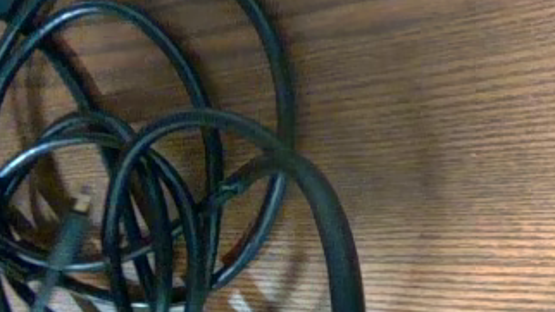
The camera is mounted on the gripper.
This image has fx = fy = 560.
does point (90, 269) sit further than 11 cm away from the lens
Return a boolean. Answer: True
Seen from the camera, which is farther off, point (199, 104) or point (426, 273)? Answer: Point (199, 104)
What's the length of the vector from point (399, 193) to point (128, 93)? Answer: 11.8 cm
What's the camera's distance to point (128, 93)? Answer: 22.7 cm
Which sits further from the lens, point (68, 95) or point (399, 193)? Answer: Point (68, 95)
